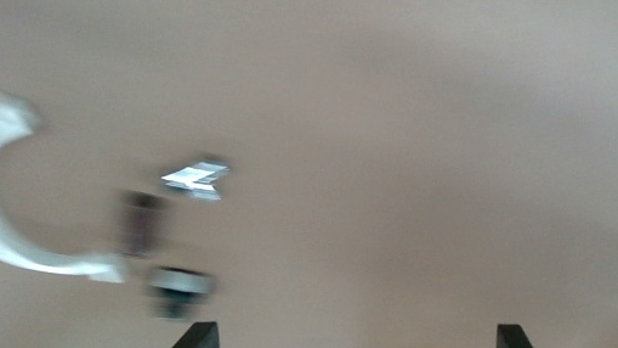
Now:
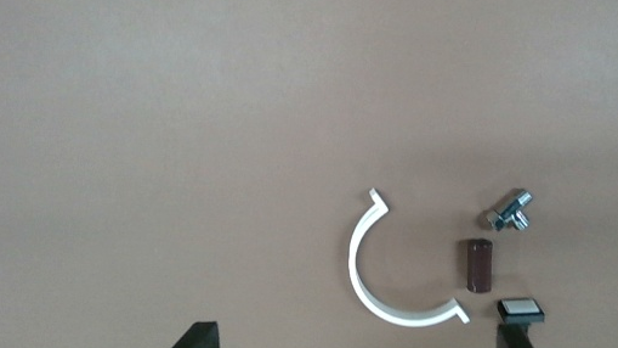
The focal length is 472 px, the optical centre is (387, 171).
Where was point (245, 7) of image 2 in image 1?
out of view
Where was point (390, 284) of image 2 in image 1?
[24, 214]
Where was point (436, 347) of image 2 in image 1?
[76, 296]
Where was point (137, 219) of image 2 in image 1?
out of view
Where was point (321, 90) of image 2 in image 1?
out of view
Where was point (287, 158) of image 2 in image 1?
out of view
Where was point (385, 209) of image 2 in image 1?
[21, 128]
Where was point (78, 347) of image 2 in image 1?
out of view
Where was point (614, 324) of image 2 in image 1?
[293, 320]
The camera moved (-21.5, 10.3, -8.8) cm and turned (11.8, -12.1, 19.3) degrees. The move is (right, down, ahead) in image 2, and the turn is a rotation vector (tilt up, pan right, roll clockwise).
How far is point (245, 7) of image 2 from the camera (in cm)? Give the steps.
Same point in image 1: out of view, so can't triangulate
Depth by eye ≈ 52.2 cm
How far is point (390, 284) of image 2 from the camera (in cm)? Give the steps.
Same point in image 1: (24, 214)
Lens distortion: small
With the camera's turn undone = (24, 214) rotated by (-11.8, 12.1, -19.3) degrees = (191, 399)
Disparity in x = 191 − 390 = -199 px
Pixels from centre = 191 − 387 = -196 px
Depth = (focal length × move right − pixels from centre × move ahead) / disparity = (472 × (-21.5) − (-196) × (-8.8)) / (-199) = (-10148 − 1724.8) / (-199) = -11872.8 / (-199) = 59.7 cm
